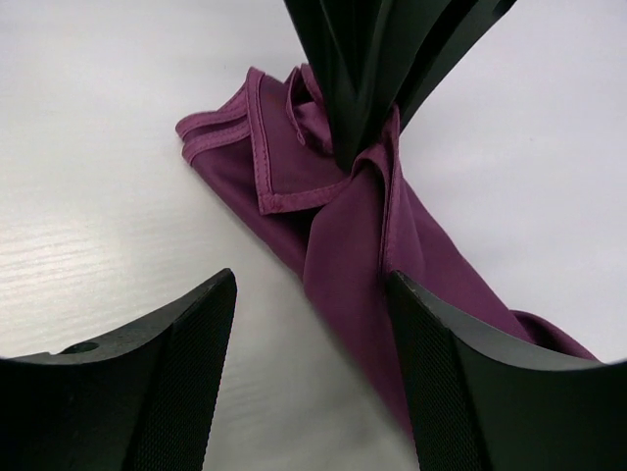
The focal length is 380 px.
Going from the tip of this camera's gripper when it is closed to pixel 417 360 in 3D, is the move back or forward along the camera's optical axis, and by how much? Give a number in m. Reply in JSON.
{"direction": "back", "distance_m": 0.043}

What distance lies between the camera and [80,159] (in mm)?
183

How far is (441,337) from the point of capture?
8.7 cm

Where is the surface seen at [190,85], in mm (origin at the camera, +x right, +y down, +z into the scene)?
(-72, -87, 222)

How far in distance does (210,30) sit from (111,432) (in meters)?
0.248

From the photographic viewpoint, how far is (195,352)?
0.102 metres

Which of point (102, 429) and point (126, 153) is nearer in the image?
point (102, 429)

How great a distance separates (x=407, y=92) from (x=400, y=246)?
0.186 ft

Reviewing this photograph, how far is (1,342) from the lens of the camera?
144 millimetres

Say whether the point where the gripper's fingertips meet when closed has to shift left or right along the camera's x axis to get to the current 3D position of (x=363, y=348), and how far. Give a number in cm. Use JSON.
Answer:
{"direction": "right", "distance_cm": 2.4}

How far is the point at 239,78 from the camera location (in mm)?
236

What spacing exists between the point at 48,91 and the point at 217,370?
171 mm

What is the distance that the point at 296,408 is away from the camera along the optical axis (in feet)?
0.544

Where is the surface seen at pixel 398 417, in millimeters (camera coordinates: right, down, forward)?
(38, 82, 173)

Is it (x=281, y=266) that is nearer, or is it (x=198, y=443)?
(x=198, y=443)

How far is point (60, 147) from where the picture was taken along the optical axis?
7.19 inches

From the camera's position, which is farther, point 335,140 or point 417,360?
point 335,140

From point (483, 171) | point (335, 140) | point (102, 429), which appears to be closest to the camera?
point (102, 429)

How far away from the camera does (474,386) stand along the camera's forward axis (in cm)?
6.8

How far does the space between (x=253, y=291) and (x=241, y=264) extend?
0.015 metres

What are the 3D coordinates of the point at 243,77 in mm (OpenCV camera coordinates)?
(-44, -98, 238)

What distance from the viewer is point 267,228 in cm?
18.2

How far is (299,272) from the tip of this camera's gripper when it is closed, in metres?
0.034

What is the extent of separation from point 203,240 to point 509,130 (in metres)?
0.253

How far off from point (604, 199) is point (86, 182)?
359 mm

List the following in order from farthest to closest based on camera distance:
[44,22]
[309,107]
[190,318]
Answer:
[44,22], [309,107], [190,318]

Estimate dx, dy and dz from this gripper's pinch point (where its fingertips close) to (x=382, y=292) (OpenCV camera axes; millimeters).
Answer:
(30, 5, 5)
